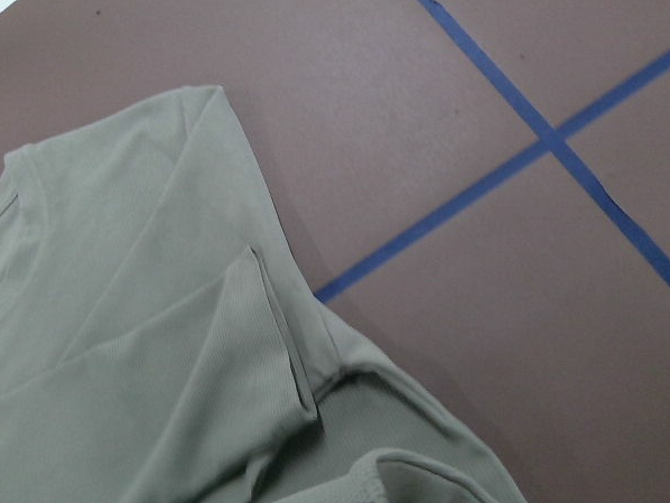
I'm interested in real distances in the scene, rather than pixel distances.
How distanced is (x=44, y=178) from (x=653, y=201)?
0.431m

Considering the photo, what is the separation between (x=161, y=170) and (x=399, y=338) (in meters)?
0.215

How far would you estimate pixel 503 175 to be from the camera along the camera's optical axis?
321 mm

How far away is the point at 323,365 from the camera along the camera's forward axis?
317 mm

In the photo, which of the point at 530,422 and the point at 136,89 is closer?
the point at 530,422

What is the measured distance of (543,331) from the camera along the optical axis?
0.958 ft

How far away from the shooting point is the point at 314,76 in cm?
37.6

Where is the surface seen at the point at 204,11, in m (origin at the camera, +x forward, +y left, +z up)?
(0.418, 0.105, 0.193)

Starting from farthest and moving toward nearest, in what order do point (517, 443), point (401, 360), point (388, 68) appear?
point (388, 68) → point (401, 360) → point (517, 443)

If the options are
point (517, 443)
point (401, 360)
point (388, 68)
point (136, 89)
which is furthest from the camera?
point (136, 89)

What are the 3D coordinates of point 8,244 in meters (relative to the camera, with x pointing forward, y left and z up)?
(0.405, 0.255, 0.005)

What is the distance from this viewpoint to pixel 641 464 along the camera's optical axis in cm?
26.3

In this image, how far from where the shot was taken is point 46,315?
377 mm

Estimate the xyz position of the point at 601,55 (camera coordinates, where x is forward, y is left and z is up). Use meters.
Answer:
(0.326, -0.167, 0.123)

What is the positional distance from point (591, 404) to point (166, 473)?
25.4 centimetres

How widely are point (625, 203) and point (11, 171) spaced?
44.9 centimetres

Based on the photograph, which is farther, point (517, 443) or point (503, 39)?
point (503, 39)

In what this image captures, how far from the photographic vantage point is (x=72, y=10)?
0.458 metres

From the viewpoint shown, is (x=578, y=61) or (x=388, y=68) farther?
(x=388, y=68)

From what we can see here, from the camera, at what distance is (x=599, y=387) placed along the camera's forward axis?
0.278 meters

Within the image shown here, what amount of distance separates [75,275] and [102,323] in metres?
0.046

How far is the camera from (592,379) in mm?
279

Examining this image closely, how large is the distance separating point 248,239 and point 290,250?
31 mm
